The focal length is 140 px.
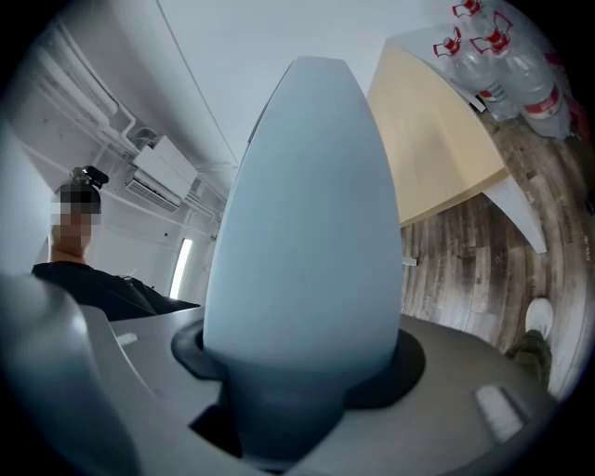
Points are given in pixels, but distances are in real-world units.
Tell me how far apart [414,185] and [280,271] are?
479 mm

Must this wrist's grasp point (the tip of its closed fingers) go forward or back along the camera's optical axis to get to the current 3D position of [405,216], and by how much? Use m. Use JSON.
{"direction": "forward", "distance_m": 0.250}

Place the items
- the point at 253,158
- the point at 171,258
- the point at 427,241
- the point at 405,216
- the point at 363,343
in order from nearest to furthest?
the point at 363,343, the point at 253,158, the point at 405,216, the point at 427,241, the point at 171,258

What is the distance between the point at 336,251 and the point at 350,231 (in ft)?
0.041

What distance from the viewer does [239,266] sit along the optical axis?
62 mm

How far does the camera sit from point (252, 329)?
0.182 ft

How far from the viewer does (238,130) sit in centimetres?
113.2

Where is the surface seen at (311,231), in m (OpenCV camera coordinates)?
(0.007, -0.002, 0.065)

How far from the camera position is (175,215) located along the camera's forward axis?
7.645ft

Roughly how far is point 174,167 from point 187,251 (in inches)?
63.19

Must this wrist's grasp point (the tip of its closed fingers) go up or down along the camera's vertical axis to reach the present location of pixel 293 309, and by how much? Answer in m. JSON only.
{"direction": "up", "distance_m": 0.021}

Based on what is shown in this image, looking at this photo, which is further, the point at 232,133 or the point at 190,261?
the point at 190,261

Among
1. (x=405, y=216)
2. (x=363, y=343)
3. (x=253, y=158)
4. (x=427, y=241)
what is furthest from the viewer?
(x=427, y=241)

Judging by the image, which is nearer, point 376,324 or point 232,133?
point 376,324

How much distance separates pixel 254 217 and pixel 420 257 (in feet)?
5.306

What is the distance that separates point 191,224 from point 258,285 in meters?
3.609

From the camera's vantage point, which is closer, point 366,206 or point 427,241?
point 366,206

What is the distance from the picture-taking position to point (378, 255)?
6.3 centimetres

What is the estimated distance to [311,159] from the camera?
76mm

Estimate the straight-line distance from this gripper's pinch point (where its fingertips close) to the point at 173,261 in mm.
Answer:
3632

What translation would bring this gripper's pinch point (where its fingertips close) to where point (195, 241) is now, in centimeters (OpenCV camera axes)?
(-234.8, 8.7, 278.9)

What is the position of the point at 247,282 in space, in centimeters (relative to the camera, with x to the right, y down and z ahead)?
(-2.2, 2.1, 6.1)

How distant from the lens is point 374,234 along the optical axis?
0.065 m

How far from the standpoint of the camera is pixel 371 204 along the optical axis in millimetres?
69

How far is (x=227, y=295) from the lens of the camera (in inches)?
2.33

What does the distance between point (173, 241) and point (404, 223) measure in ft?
11.909

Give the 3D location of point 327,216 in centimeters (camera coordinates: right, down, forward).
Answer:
(1.5, -0.9, 6.7)
